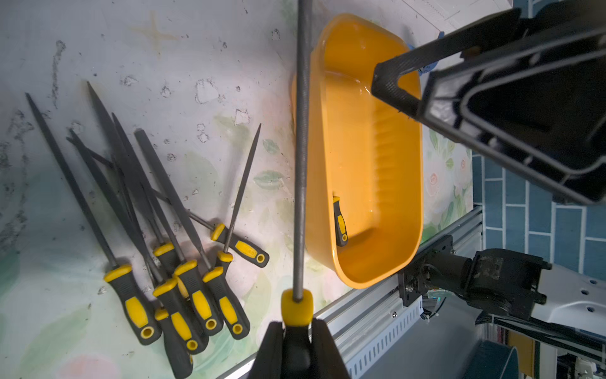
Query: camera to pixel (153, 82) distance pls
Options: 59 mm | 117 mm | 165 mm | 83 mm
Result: 165 mm
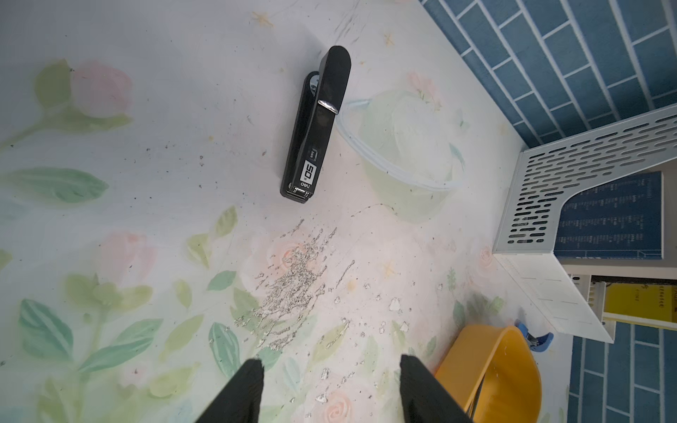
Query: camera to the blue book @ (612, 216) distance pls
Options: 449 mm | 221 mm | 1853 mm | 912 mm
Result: 449 mm
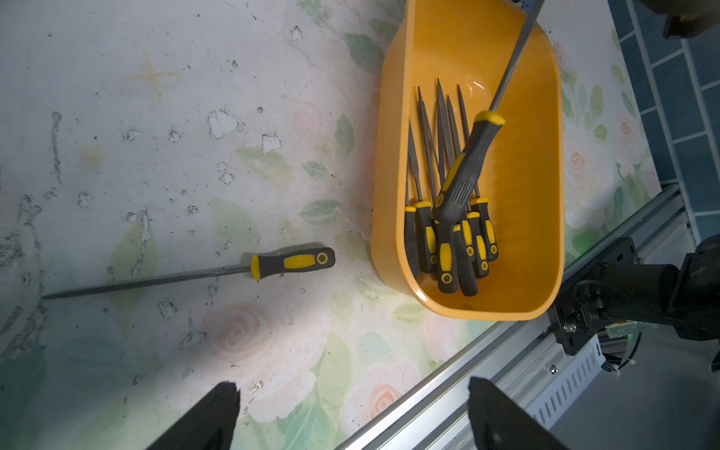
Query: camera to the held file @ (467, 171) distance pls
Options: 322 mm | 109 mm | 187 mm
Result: 187 mm
